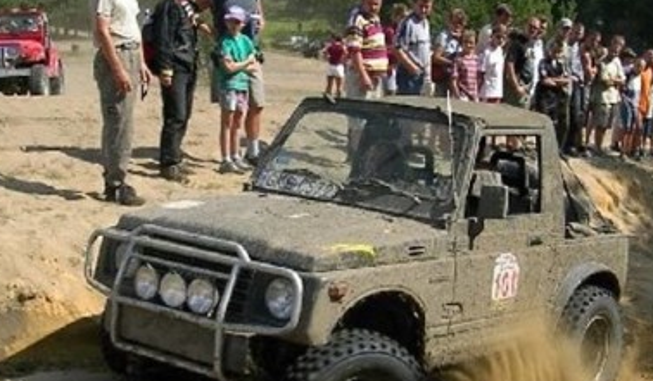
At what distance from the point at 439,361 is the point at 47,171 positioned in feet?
17.6

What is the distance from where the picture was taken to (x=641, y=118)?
19.2 metres

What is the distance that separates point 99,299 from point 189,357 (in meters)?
2.71

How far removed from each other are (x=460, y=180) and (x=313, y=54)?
197 ft

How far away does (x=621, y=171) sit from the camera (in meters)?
17.3

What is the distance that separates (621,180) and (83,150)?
7.79 m

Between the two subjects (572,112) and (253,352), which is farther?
(572,112)

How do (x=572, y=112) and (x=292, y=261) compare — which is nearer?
(x=292, y=261)

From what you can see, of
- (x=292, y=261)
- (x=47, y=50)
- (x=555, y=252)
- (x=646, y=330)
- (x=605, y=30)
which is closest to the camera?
(x=292, y=261)

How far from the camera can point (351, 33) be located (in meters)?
12.7

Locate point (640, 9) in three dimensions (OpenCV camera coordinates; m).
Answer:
(17.20, -9.95, 70.41)

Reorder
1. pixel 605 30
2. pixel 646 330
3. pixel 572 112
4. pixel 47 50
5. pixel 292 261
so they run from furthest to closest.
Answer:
1. pixel 605 30
2. pixel 47 50
3. pixel 572 112
4. pixel 646 330
5. pixel 292 261

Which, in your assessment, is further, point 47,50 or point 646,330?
point 47,50

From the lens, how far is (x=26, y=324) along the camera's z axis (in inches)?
331

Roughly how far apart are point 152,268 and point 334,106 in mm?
1733

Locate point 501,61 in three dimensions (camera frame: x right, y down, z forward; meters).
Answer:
(2.04, -1.50, 14.87)

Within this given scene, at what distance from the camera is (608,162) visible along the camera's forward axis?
17618mm

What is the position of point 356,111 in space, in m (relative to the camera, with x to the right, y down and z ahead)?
(0.18, -0.48, 7.65)

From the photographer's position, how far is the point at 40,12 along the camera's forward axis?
2400 centimetres

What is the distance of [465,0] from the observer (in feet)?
210

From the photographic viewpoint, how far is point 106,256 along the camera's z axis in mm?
7020

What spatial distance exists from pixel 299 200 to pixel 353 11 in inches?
239

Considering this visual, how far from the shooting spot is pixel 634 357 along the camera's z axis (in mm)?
10003
